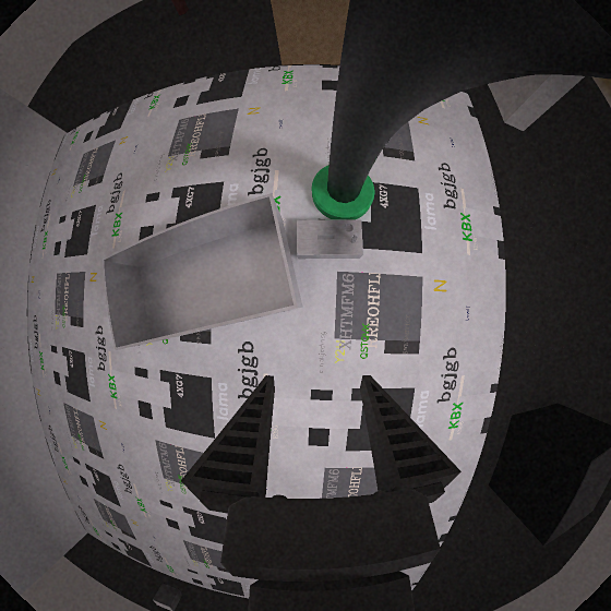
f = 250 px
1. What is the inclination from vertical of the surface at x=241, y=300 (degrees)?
90
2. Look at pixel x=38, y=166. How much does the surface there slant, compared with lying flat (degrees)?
90
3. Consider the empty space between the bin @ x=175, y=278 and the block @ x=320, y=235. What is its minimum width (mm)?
9
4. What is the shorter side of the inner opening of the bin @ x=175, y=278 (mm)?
123
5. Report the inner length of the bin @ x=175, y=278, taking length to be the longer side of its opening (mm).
248
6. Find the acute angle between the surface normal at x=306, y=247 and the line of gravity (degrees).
0
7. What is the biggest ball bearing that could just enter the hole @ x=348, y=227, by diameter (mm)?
12
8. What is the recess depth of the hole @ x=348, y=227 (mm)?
6
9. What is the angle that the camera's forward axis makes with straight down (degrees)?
3
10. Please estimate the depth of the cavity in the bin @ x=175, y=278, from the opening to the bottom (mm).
86
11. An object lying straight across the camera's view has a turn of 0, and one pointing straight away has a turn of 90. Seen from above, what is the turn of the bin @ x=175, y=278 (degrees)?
13
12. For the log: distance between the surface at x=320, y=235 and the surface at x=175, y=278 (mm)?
228
